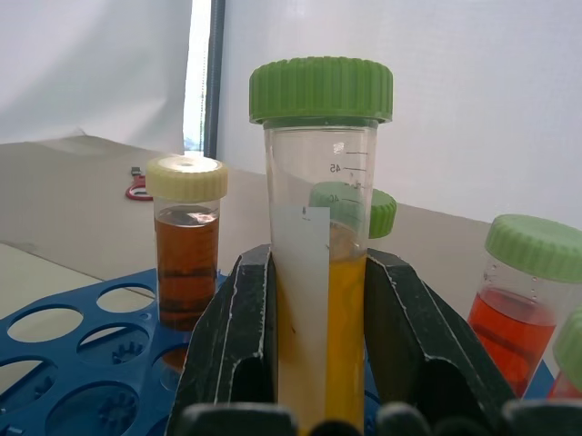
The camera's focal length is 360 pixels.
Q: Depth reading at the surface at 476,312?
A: ~14.5 centimeters.
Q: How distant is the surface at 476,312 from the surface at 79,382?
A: ~15.2 centimeters.
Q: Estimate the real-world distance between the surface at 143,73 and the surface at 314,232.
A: ~95.8 centimeters.
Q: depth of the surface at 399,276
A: ~7.4 centimeters.
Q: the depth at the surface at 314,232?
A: ~7.6 centimeters.
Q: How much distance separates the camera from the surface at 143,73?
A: ~88.5 centimeters.
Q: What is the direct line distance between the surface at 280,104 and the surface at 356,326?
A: ~5.3 centimeters.
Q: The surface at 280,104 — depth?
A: ~7.1 centimeters.
